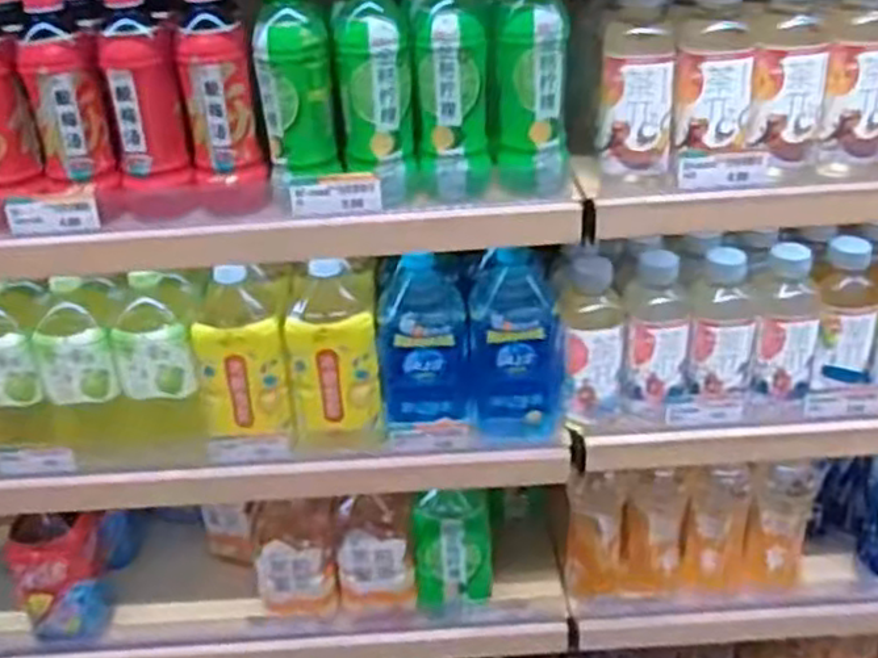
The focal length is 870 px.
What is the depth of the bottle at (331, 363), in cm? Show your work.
Edge pixels: (321, 258), (336, 445)
Physical span ≈ 19.3 cm
Span in the image = √((336 - 321)² + (445 - 258)²) = 188 px
Distance = focal length · physical span / span in the image = 870 · 19.3 / 188 = 89.3 cm
